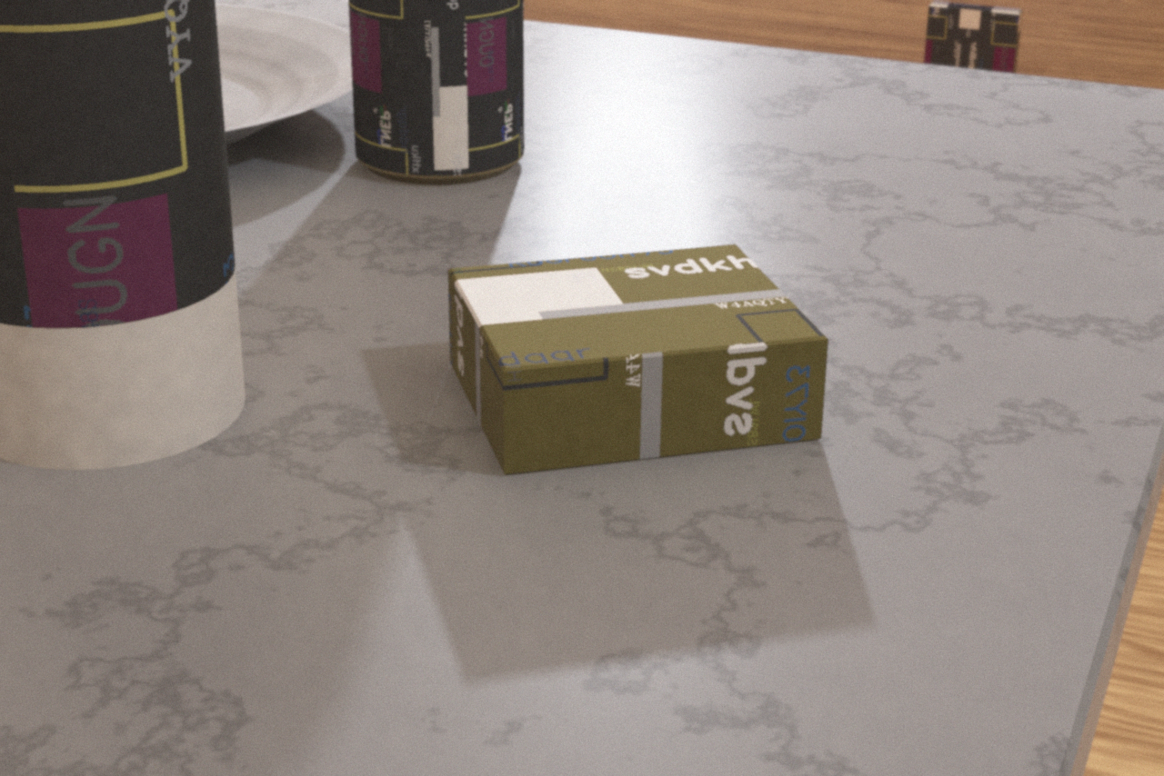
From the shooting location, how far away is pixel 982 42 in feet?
11.676

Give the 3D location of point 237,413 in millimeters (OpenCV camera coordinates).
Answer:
(-95, 7, 503)

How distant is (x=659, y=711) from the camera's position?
1.239ft

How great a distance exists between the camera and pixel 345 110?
77.8 cm

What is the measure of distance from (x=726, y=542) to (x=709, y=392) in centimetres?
5.1

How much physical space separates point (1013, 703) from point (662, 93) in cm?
47.2

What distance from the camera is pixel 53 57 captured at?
42.8cm

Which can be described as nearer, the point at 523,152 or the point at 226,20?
the point at 523,152

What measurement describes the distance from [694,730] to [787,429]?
13.5cm

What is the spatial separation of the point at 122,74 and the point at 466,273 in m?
0.121

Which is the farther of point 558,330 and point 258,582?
point 558,330

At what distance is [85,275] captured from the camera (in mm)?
452

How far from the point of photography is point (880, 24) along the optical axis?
14.142 ft

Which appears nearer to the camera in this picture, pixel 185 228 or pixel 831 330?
pixel 185 228

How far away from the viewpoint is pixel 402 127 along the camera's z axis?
67.6 centimetres

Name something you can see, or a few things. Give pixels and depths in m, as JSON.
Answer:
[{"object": "box", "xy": [633, 357], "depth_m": 0.468}]

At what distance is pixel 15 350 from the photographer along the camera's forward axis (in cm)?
46.1

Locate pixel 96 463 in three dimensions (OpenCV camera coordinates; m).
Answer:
(-0.126, 0.020, 0.474)
